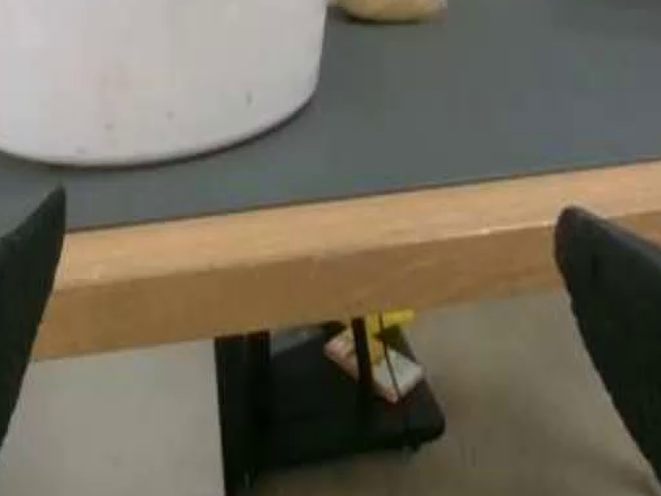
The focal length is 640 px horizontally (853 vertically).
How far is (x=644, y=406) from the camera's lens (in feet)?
0.354

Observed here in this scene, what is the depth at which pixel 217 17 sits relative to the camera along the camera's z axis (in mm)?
266

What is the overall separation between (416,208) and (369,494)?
1.065 meters

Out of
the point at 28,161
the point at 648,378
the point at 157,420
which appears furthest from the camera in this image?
the point at 157,420

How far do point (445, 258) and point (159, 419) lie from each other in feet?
2.974

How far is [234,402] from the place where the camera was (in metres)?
1.181

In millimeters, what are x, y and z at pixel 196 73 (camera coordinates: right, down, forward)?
(-59, -57, 272)

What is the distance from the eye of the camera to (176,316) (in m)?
0.237

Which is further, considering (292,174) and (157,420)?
(157,420)

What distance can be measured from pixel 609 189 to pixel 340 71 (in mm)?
171

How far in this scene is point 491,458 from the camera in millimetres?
1345

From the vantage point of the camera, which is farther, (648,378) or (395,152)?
(395,152)

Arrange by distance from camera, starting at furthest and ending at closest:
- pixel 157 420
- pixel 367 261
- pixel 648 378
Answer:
pixel 157 420 → pixel 367 261 → pixel 648 378

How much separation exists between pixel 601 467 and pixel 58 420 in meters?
1.045

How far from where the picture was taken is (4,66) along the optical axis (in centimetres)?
25.7

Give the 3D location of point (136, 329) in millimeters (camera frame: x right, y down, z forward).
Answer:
(-74, 23, 235)

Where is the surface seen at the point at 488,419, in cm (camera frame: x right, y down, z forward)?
(33.8, 27.8, 143.4)

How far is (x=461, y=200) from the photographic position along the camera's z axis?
269mm

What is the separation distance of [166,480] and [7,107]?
0.925 meters

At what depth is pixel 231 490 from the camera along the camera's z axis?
1.192m

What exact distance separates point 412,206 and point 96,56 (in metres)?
0.139

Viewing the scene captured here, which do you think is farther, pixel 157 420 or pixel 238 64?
pixel 157 420

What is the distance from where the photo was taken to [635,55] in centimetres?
41.1
